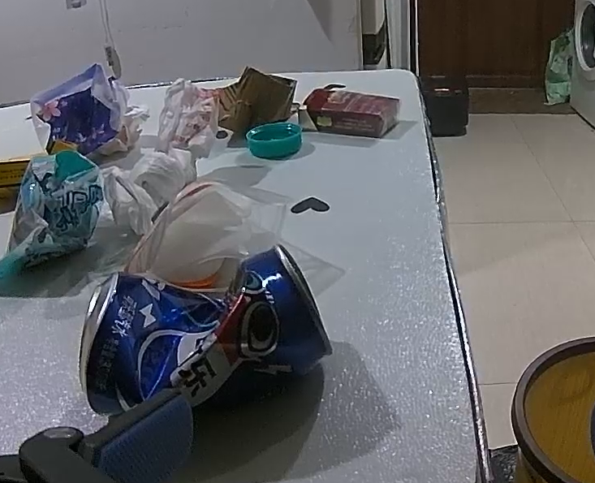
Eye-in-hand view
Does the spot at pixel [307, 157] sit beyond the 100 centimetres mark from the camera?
Nope
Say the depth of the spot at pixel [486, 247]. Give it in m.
About 1.80 metres from the camera.
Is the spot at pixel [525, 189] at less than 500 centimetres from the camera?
Yep
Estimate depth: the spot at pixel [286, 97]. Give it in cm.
About 58 centimetres.
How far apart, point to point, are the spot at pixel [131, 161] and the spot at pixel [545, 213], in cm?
Somewhere around 172 centimetres.
